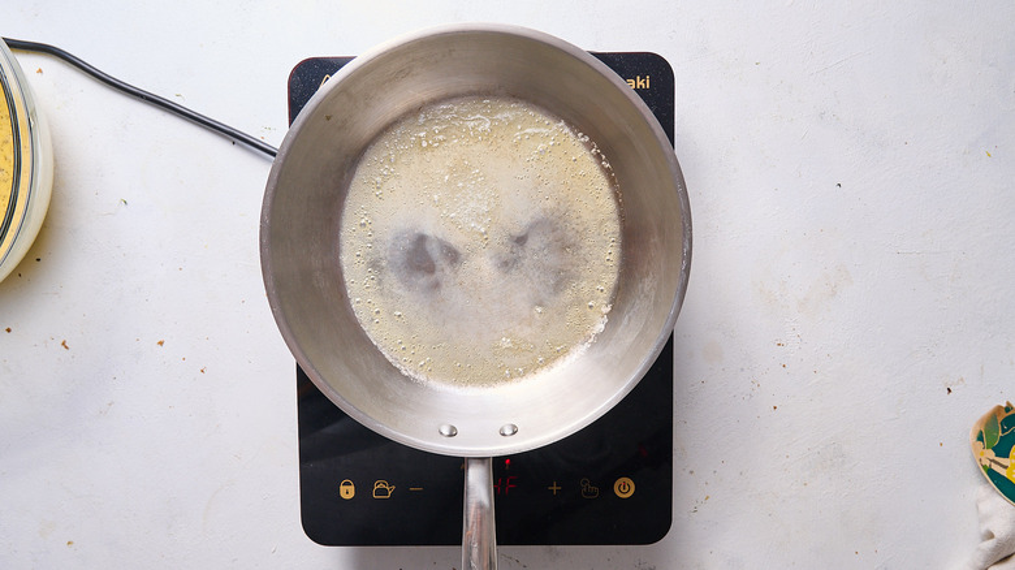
- the saucepan interior seen at column 319, row 241 distance from lens (centimetres): 60.6
- distance from camera to the foamy melted butter seen at column 480, row 241 (centimetres): 61.9
- pixel column 610, row 42 z-depth (centimetres): 63.8
- pixel column 415, row 116 z distance from camera (centimetres): 62.3
- Euclidean distance the foamy melted butter seen at column 480, row 241 to pixel column 821, row 73 (centimetres): 27.3
- range pixel column 415, row 116 to the saucepan interior seen at column 319, row 241 (centimetres): 10.9
- Euclidean pixel column 627, row 443–pixel column 610, row 42 (centimetres): 28.1
- estimated depth of pixel column 821, row 73 (centimetres): 64.4
